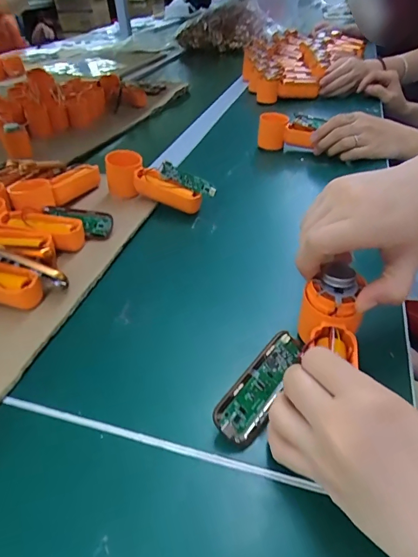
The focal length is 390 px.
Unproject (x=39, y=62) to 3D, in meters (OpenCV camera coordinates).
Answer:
(-0.560, -0.715, 1.274)

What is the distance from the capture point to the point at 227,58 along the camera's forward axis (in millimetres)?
1287

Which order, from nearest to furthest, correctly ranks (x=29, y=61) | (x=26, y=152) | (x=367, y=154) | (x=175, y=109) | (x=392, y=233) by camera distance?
(x=392, y=233) → (x=367, y=154) → (x=26, y=152) → (x=175, y=109) → (x=29, y=61)

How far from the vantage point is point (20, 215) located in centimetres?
40.4

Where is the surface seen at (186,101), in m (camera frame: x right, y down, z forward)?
(-0.055, -0.438, 0.952)

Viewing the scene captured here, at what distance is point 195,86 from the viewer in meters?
0.991

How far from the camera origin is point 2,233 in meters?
0.379

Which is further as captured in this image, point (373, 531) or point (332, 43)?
point (332, 43)

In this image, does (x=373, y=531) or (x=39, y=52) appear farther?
(x=39, y=52)

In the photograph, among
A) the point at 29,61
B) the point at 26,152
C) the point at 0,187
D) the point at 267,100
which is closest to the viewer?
the point at 0,187

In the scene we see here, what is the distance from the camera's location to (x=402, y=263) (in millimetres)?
251

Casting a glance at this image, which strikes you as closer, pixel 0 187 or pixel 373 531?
pixel 373 531

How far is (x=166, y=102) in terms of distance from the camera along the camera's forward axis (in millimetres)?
867

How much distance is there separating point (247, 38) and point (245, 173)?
965 millimetres

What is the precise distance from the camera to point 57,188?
452 mm

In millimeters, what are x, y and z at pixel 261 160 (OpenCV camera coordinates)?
(81, -183, 595)

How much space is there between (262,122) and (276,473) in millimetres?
515

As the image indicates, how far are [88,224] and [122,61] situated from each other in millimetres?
1014

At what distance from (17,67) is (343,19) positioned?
1.511 metres

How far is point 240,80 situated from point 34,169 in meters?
0.660

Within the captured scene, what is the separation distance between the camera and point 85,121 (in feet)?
2.460

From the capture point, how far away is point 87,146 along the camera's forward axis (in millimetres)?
792

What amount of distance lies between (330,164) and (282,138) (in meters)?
0.089
